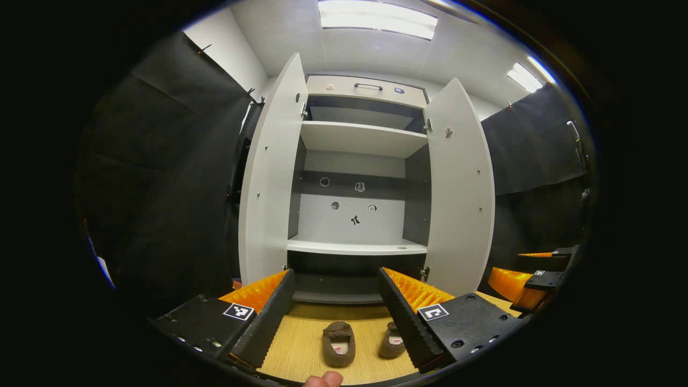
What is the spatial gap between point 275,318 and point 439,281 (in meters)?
0.492

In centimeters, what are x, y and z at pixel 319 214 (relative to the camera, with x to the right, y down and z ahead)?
(-10.8, 10.3, 79.2)

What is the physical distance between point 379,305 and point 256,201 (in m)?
0.634

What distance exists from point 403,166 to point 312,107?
54.1 cm

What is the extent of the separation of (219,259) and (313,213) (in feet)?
2.135

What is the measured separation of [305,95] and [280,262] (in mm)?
623

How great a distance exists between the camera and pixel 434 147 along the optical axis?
1.664 feet

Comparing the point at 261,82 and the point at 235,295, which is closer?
the point at 235,295

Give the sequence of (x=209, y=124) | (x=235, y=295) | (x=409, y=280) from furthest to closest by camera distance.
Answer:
(x=209, y=124) > (x=409, y=280) > (x=235, y=295)

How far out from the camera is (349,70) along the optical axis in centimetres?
174.1

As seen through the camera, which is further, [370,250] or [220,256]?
[220,256]

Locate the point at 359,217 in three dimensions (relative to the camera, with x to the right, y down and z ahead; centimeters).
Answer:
(7.7, 12.0, 79.3)

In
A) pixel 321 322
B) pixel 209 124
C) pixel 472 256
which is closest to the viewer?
pixel 472 256

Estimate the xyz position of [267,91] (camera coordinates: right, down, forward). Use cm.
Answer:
(-100.0, -158.4, 173.7)

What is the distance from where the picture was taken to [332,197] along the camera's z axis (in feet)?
2.616

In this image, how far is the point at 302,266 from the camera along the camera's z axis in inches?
28.22

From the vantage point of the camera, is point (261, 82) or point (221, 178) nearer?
point (221, 178)

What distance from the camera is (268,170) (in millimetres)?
317

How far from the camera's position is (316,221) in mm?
791

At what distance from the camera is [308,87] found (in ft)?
1.853

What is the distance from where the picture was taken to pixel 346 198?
79.8 cm

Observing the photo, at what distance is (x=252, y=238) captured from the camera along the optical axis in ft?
0.844

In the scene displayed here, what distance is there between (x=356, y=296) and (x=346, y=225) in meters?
0.388
